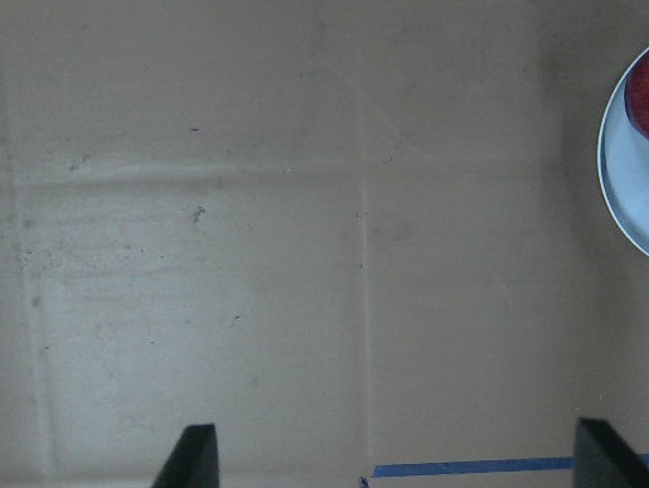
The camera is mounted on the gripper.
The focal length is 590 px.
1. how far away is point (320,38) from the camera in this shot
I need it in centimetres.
41.1 centimetres
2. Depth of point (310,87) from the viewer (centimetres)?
41.7 centimetres
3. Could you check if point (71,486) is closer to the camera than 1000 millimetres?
Yes
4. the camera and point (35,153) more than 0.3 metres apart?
Yes
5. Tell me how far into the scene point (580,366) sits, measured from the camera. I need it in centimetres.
44.8 centimetres
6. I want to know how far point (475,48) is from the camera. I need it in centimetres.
41.0 centimetres
